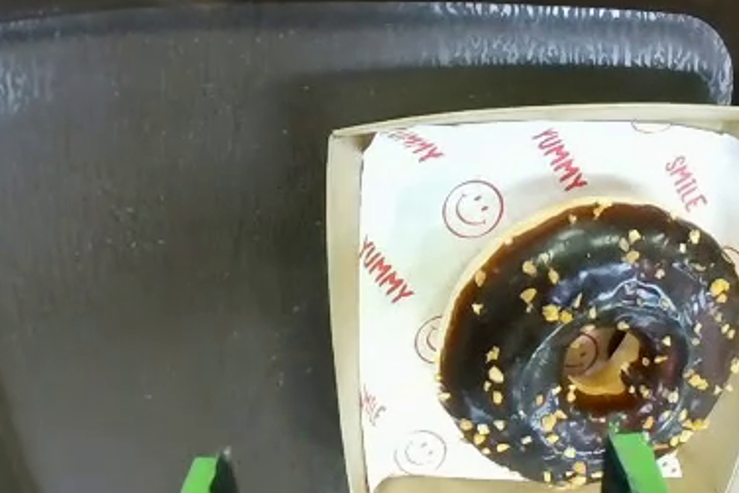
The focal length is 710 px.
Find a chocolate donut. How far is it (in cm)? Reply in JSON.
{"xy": [627, 273], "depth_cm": 18.5}
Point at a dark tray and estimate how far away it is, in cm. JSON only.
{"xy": [81, 142], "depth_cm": 18.4}
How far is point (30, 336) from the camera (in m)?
0.204
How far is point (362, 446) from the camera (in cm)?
20.2
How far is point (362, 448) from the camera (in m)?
0.202
